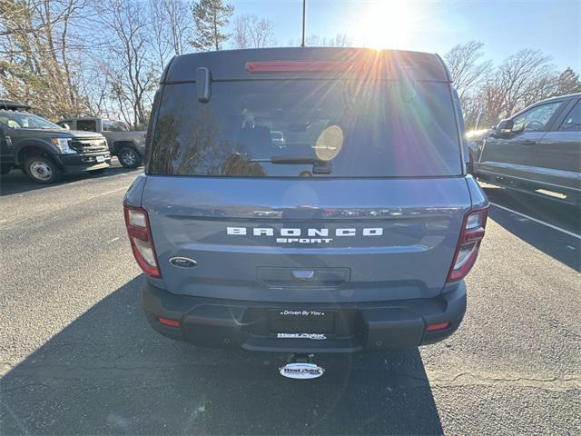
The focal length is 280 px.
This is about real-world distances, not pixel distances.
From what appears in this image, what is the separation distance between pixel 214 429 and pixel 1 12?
619 inches

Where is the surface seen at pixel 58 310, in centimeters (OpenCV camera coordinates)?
(-220, 87, 268)

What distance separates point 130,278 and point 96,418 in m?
1.74

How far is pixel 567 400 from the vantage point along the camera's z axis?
1.84 m

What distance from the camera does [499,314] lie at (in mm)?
2662

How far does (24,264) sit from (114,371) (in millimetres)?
2561

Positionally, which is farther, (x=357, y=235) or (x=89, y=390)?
(x=89, y=390)

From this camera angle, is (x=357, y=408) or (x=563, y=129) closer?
(x=357, y=408)

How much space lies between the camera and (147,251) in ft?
5.31

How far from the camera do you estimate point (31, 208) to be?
5.78 meters

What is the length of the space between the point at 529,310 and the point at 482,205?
6.60 ft

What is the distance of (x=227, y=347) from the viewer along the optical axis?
1.61 metres

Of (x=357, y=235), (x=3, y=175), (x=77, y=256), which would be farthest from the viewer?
(x=3, y=175)

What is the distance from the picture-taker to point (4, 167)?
8.00 meters

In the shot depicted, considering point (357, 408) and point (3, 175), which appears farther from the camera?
point (3, 175)

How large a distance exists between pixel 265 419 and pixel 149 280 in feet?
3.57

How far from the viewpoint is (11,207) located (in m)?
5.84

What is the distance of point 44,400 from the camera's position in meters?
1.80

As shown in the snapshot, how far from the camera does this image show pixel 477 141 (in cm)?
714

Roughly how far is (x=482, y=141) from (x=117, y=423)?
8.12 metres

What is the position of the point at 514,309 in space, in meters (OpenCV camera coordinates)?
(2.16, 0.88, 2.74)

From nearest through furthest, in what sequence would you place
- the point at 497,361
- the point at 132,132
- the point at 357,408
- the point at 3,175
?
the point at 357,408 < the point at 497,361 < the point at 3,175 < the point at 132,132

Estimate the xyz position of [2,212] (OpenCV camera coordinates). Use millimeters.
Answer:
(-5618, -115, 5520)
